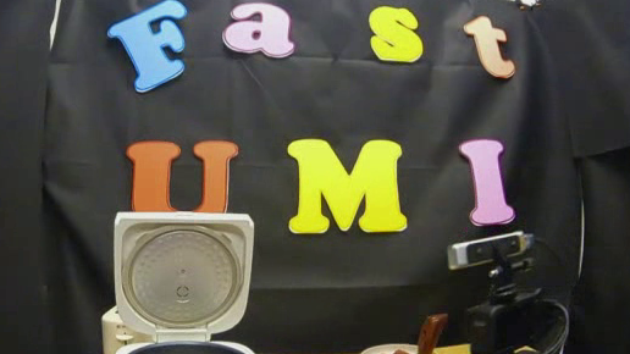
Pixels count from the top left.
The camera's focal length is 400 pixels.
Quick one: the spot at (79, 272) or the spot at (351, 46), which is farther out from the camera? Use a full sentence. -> Of the spot at (351, 46) and the spot at (79, 272), the one with the larger depth is the spot at (351, 46).
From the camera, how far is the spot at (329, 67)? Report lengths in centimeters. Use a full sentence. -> Seen from the camera, the spot at (329, 67) lies at a depth of 117.7 centimetres.
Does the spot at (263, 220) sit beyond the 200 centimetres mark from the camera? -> No.
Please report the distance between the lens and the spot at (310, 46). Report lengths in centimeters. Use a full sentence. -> The camera is separated from the spot at (310, 46) by 117.8 centimetres.
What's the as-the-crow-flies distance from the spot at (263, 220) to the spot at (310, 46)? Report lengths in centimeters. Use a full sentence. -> The spot at (310, 46) lies at a distance from the spot at (263, 220) of about 62.8 centimetres.
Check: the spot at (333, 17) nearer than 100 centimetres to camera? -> No.
